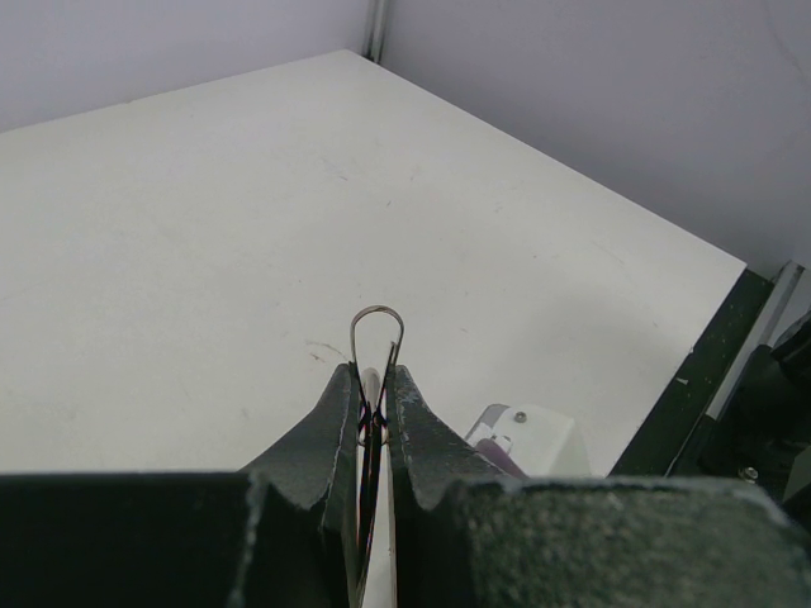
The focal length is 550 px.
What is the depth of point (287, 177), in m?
0.643
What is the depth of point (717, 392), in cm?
51.8
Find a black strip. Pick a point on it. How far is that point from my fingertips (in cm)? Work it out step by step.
Where the fingertips would meet: pixel (380, 376), depth ≈ 14.9 cm
Black strip: pixel (653, 449), depth ≈ 45.8 cm
Forward = object depth - fingertip depth = 45.8 - 14.9 = 30.9 cm
Right of the fingertips ≈ 22.6 cm
Down from the fingertips ≈ 10.0 cm
Distance = √(forward² + right² + down²) = √(30.9² + 22.6² + 10.0²) = 39.6 cm
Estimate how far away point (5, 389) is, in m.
0.397
